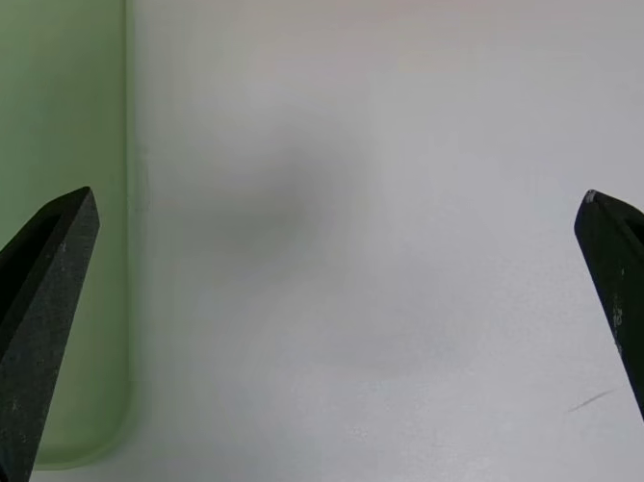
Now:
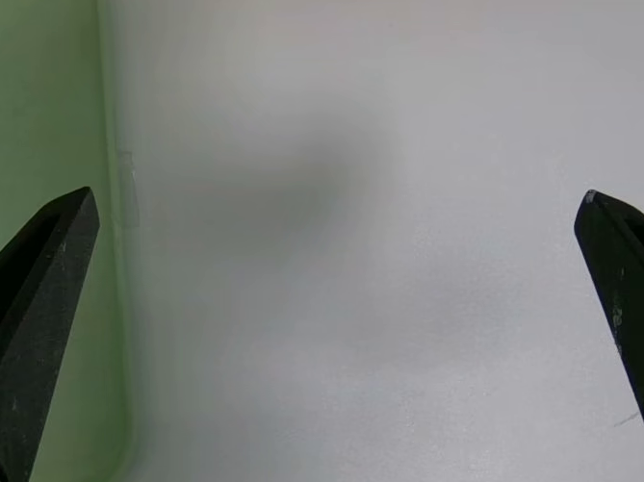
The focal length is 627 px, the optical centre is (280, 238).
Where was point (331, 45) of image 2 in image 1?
[326, 64]
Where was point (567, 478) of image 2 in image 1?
[525, 455]
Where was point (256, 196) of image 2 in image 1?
[255, 192]
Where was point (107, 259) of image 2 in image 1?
[119, 241]
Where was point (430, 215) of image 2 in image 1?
[408, 214]
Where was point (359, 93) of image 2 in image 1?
[349, 106]
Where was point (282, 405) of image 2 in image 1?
[270, 379]
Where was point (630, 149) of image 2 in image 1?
[585, 164]
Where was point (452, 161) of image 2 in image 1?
[429, 168]
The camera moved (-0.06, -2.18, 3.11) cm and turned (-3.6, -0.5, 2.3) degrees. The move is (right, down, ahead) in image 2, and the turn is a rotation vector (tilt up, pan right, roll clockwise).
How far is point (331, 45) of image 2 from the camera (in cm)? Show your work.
In image 1: (326, 64)
Lens distortion: small
With the camera's turn undone = (326, 64) rotated by (3.6, 0.5, -2.3) degrees = (325, 19)
Parallax in y = 19 - 45 = -26 px
Pixels from centre = 19 - 238 = -219 px
Depth = (focal length * move down - pixels from centre * move ahead) / parallax = (627 * (-2.18) - (-219) * 3.11) / (-26) = (-1366.86 - (-681.09)) / (-26) = -685.77 / (-26) = 26.4 cm
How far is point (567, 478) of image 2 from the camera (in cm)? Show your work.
In image 1: (525, 455)
Lens distortion: small
With the camera's turn undone = (525, 455) rotated by (3.6, 0.5, -2.3) degrees = (534, 403)
Parallax in y = 403 - 478 = -75 px
Pixels from centre = 403 - 238 = 165 px
Depth = (focal length * move down - pixels from centre * move ahead) / parallax = (627 * (-2.18) - 165 * 3.11) / (-75) = (-1366.86 - 513.15) / (-75) = -1880.01 / (-75) = 25.1 cm
